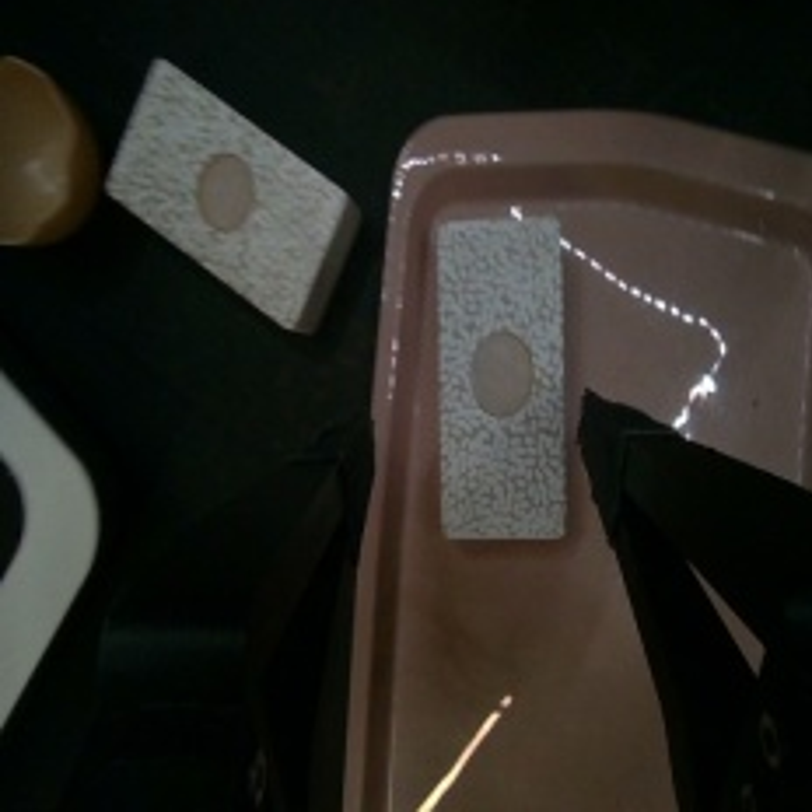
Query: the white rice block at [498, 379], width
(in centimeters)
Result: around 3.4 centimeters
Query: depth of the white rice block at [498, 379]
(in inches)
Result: around 6.3 inches
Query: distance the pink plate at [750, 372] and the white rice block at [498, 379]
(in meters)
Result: around 0.081 meters
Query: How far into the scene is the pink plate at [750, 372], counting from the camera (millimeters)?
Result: around 171 millimeters
